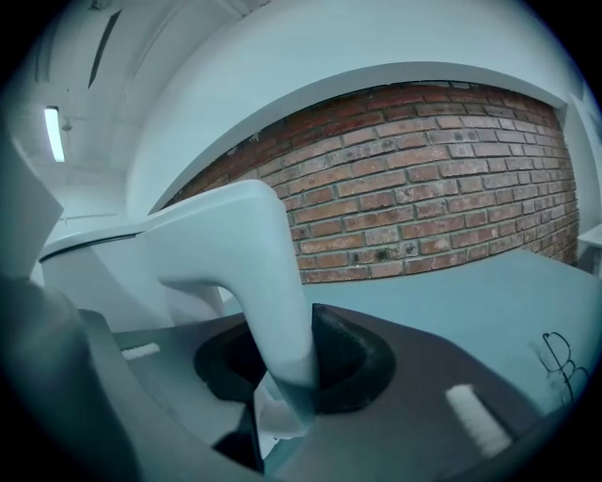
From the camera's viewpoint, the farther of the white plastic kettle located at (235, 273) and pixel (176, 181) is pixel (176, 181).
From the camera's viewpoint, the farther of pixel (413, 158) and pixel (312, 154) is pixel (312, 154).
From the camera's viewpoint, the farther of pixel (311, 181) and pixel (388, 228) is pixel (311, 181).
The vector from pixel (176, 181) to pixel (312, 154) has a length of 81.7 cm.
